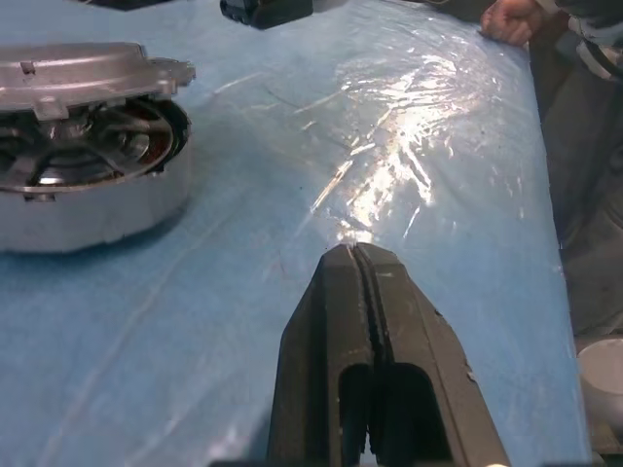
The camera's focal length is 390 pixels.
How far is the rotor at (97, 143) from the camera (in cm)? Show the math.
Actual size ≈ 7.0 cm
Opposite edges: (97, 43), (97, 243)
Size in the image = 243 - 43 = 200 px
Distance from the camera = focal length * actual size / size in the image = 390 * 7.0 / 200 = 13.7 cm
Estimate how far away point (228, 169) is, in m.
0.198
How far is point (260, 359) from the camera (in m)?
0.124
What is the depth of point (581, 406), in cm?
13.4
